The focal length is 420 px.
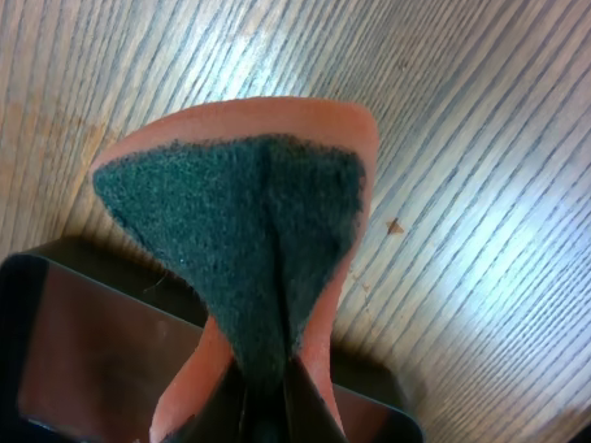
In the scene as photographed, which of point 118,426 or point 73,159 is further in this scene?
point 118,426

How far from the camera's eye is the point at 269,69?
22.4cm

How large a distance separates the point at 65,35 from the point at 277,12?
11.9cm

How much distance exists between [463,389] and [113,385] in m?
0.25

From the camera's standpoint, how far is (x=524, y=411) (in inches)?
11.36

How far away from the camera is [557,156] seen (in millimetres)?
230

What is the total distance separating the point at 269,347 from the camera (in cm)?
8.2

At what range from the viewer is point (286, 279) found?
0.271ft

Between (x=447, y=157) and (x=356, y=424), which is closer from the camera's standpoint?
(x=447, y=157)

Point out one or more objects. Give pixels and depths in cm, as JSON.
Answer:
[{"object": "orange sponge", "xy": [240, 211], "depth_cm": 8.0}]

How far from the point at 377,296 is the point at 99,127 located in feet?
0.65

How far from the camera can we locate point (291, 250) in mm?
82

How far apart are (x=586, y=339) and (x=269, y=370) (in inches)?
10.27

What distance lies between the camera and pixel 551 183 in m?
0.24

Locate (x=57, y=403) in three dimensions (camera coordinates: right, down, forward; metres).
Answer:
(-0.185, 0.141, 0.312)

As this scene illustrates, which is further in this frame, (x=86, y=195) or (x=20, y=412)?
(x=20, y=412)

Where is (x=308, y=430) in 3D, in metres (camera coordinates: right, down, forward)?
(0.002, 0.030, 0.061)

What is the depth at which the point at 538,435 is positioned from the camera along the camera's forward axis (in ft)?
0.97
